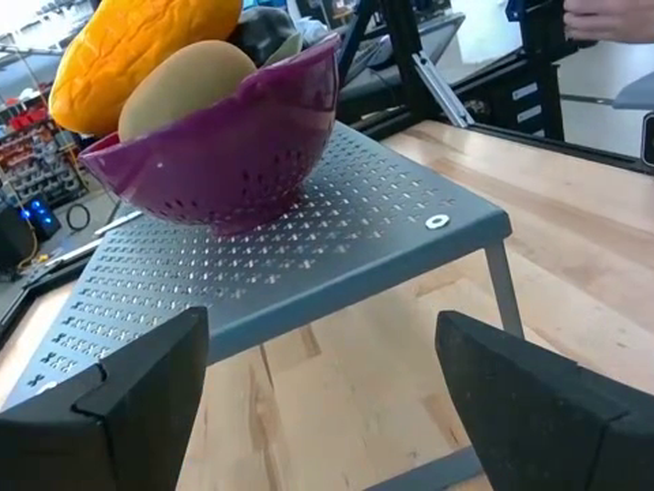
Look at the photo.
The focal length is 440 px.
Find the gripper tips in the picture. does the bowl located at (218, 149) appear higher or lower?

higher

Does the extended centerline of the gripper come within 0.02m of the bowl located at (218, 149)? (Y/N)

N

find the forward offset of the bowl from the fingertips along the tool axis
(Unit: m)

0.102m

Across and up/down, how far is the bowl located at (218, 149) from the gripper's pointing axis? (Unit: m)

0.039m to the left, 0.031m up

